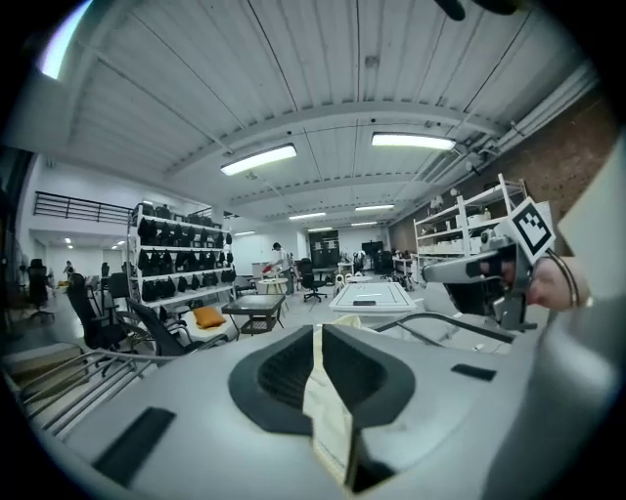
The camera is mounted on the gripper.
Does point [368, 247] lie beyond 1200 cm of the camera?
no

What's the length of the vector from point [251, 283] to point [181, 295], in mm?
1698 mm

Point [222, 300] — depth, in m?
3.236 m

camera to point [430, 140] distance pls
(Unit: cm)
133.4 cm

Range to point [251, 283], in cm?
345.0 cm

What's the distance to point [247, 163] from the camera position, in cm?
181.9 cm

